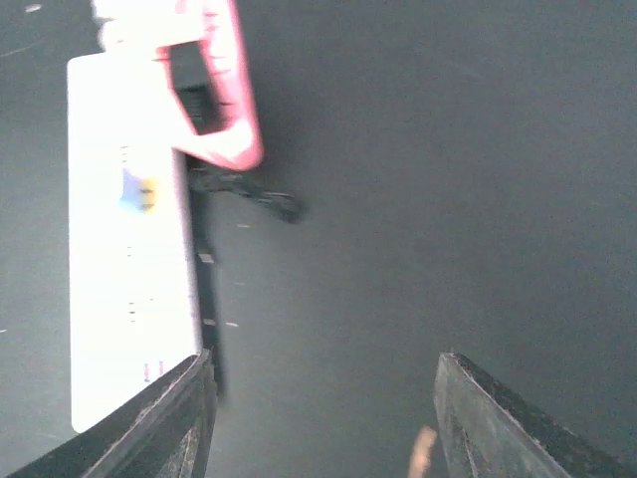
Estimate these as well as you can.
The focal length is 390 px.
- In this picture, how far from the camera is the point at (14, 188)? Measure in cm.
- 33.2 centimetres.
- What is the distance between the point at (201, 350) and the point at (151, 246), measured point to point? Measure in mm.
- 85 millimetres.
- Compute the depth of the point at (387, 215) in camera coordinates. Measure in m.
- 0.319 metres.
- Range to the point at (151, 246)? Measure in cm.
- 28.4 centimetres.
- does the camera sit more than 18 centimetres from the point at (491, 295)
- Yep.
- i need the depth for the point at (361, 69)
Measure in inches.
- 14.1 inches.
